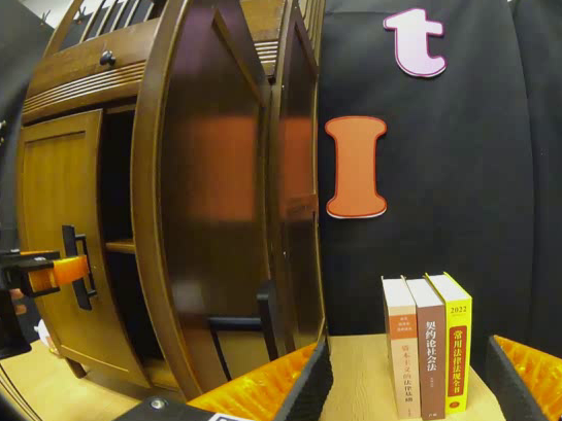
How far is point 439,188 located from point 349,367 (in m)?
0.625

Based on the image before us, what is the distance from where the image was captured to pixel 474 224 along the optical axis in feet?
2.796

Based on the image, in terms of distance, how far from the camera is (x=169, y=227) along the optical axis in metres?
0.135

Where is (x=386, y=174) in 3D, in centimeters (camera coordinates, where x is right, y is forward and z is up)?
(29.8, 90.3, 11.7)

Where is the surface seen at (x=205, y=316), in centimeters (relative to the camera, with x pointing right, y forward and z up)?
(-4.4, 16.7, -6.2)

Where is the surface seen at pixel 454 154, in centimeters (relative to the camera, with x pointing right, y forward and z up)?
(50.0, 85.6, 18.7)

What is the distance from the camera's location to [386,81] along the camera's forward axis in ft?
2.916

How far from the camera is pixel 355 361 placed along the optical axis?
758mm

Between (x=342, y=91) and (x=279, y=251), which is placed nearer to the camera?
(x=279, y=251)

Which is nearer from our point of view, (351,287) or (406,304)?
(406,304)

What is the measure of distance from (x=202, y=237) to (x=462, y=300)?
0.411m

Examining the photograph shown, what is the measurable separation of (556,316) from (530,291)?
13.7 cm

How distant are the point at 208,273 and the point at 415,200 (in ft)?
2.715

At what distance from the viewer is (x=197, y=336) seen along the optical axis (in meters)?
0.149

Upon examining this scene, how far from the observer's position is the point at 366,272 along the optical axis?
3.072 ft

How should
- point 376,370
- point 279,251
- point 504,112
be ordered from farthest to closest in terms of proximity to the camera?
1. point 504,112
2. point 376,370
3. point 279,251

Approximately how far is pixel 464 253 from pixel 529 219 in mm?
250

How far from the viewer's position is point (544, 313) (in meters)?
0.752

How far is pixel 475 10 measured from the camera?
32.38 inches

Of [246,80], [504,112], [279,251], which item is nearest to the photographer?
[246,80]

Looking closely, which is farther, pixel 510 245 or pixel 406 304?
pixel 510 245

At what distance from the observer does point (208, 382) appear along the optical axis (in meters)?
0.145

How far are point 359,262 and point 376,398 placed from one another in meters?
0.461
